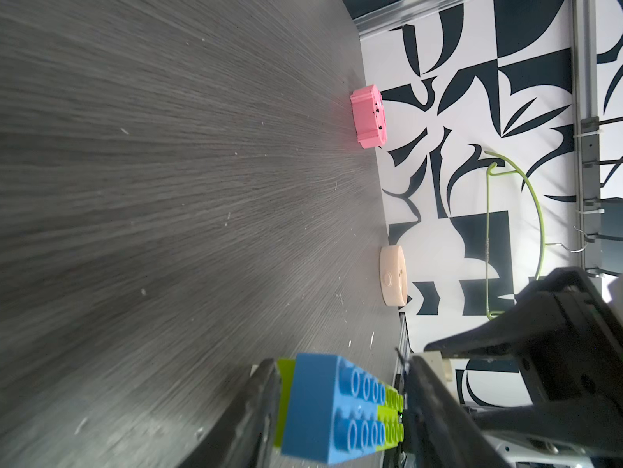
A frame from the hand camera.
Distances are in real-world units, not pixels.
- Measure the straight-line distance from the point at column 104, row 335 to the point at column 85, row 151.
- About 6.2 cm.
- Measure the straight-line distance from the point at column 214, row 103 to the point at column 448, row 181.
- About 62.5 cm.
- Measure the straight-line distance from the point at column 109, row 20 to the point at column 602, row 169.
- About 79.6 cm.
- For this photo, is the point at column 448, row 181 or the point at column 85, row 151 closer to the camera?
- The point at column 85, row 151.
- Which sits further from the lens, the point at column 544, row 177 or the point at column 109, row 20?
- The point at column 544, row 177.
